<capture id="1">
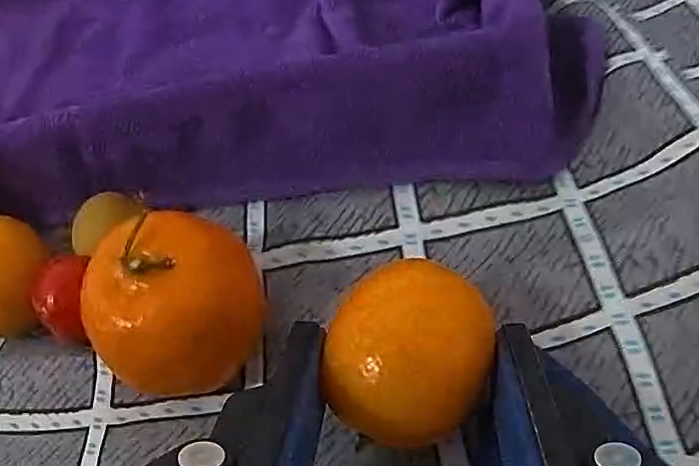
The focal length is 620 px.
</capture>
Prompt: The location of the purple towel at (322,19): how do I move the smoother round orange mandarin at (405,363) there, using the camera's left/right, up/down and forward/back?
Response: left by 31 mm, then up by 89 mm, then forward by 119 mm

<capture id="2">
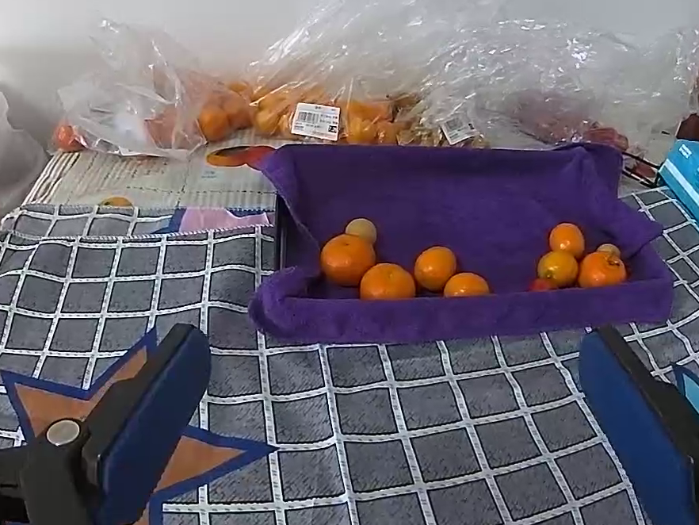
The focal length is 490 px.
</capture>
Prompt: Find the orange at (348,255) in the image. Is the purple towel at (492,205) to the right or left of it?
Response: right

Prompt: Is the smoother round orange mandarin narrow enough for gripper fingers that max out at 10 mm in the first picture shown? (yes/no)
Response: no

